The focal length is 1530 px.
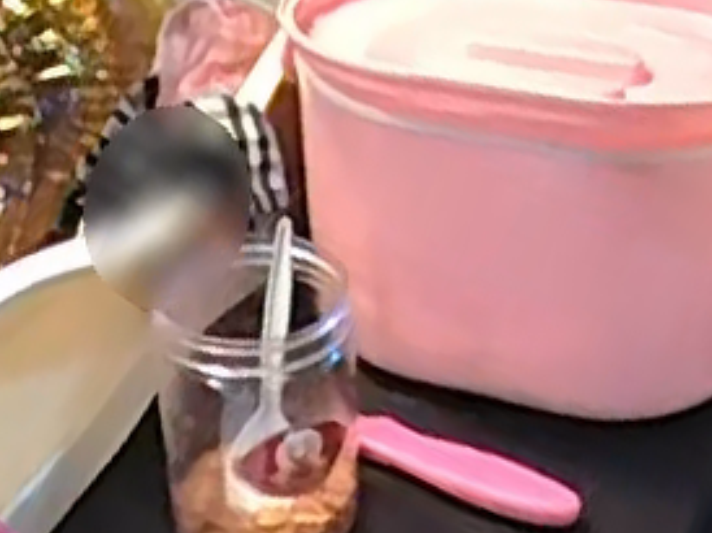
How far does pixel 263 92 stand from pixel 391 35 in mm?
83

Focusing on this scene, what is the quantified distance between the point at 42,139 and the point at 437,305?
22.2cm

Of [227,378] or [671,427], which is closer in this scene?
[227,378]

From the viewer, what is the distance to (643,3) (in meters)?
0.79

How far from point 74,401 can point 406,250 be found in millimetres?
177

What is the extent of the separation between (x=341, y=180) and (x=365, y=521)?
0.544ft

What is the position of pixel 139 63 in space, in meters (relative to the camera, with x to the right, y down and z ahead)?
(-0.119, -0.111, 0.841)

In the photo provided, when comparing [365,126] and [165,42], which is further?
[165,42]

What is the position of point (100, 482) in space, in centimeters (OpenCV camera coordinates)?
(-12.0, 10.1, 72.5)

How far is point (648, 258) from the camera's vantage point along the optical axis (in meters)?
0.71

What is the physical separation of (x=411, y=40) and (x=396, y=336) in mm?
153

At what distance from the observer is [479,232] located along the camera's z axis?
734 mm

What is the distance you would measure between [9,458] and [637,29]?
0.38 meters

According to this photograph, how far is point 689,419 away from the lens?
30.39 inches

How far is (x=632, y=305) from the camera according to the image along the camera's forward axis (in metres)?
0.73

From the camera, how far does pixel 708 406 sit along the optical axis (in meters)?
0.76

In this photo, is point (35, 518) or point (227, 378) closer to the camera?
point (227, 378)

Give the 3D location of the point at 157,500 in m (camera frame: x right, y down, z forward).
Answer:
(-0.093, 0.110, 0.724)

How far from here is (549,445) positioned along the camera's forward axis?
79.7 cm

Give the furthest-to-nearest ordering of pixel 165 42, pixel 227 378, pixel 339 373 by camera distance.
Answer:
pixel 165 42
pixel 339 373
pixel 227 378

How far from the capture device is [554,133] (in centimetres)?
67.8

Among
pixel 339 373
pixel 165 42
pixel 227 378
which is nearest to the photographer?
pixel 227 378

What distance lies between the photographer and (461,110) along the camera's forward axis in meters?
0.69
